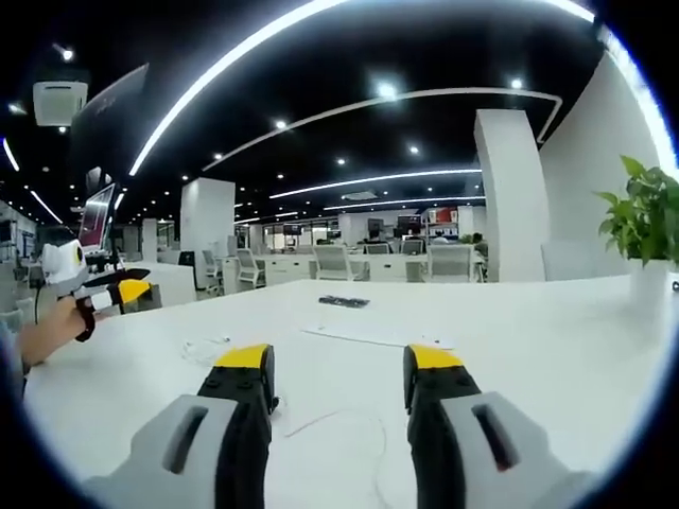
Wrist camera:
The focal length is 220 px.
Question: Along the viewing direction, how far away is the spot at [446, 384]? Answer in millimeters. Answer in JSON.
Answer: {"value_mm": 66}

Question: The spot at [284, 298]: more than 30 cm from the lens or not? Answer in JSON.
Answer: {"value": true}

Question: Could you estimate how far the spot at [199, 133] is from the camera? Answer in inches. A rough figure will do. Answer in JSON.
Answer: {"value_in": 115}

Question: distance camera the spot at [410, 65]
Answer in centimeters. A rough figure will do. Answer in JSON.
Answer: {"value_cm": 174}

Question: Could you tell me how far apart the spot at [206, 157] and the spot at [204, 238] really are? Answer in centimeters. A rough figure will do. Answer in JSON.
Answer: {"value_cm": 176}

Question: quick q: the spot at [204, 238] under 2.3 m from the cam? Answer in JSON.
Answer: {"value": false}

